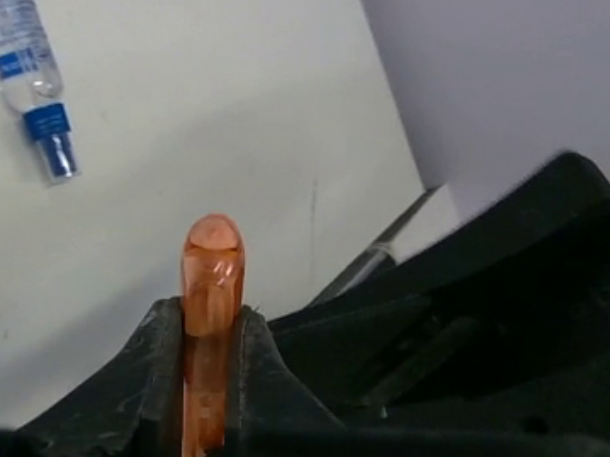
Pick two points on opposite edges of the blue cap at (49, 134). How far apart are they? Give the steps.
Actual span ≈ 3.9 cm
Endpoints: (42, 108), (62, 178)
Apparent span = √((62 - 42)² + (178 - 108)²) = 73 px
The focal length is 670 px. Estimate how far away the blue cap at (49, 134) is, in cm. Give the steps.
Distance = focal length × actual span / apparent span = 670 × 3.9 / 73 = 35.8 cm
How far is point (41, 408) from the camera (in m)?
0.350
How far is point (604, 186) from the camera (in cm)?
16.7
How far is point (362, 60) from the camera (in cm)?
70.4
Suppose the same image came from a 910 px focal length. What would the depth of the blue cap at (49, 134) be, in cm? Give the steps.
Distance = focal length × actual span / apparent span = 910 × 3.9 / 73 = 48.6 cm
